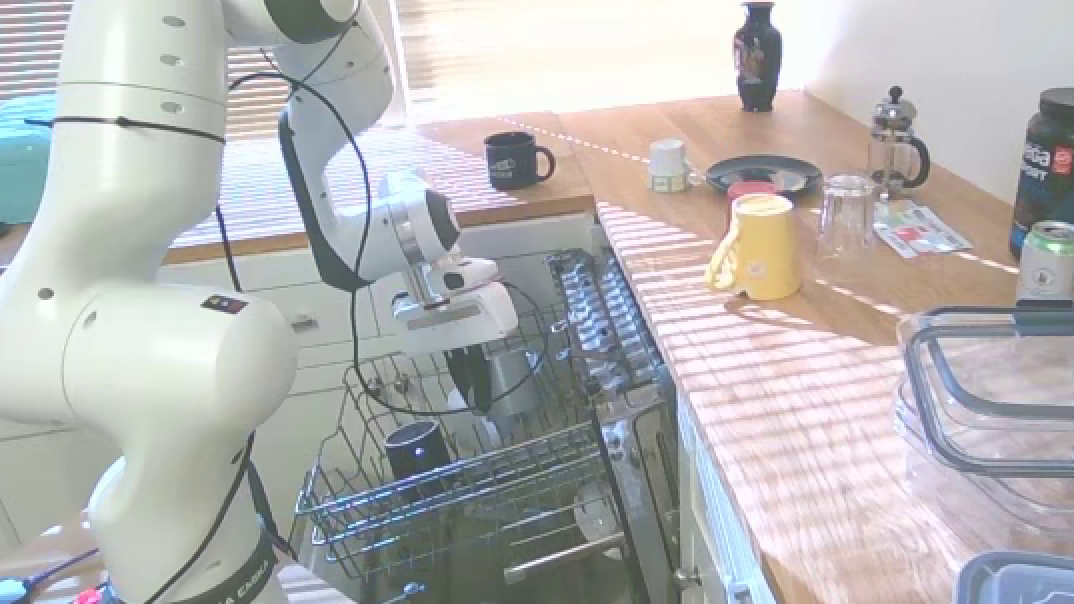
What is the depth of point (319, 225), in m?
0.914
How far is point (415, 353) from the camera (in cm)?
112.5
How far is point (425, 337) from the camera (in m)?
1.107
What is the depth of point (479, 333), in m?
1.057
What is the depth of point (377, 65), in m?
0.808
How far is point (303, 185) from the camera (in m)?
0.874
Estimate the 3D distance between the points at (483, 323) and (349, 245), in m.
0.207
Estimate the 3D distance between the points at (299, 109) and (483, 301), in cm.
34.4
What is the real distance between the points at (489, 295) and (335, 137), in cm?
30.7
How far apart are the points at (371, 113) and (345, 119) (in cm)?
2.7
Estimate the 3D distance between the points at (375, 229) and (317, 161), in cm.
12.8
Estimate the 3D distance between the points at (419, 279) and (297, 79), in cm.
34.0
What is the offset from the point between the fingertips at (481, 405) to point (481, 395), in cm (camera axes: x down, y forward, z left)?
-1.7, -1.4, -0.2
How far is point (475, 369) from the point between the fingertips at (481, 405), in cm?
5.8
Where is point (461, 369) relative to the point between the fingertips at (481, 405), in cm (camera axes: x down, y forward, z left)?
-5.3, -1.0, 2.6
